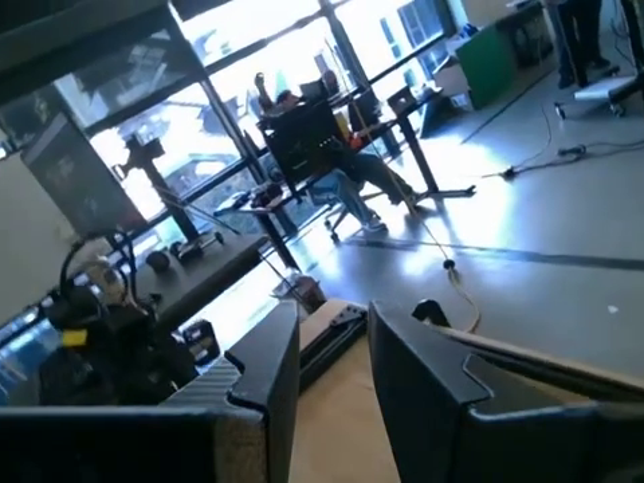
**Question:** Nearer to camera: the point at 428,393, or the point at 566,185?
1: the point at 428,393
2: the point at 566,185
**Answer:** 1: the point at 428,393

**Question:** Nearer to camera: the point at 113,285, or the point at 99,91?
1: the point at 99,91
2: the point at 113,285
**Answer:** 2: the point at 113,285

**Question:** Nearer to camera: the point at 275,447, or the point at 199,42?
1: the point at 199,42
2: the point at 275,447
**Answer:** 2: the point at 275,447

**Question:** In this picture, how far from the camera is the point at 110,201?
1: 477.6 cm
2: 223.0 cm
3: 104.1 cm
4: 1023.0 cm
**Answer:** 3: 104.1 cm

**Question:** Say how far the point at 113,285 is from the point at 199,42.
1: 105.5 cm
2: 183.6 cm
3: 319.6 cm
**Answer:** 3: 319.6 cm

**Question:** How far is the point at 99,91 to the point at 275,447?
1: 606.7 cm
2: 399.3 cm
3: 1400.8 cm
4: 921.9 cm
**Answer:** 2: 399.3 cm

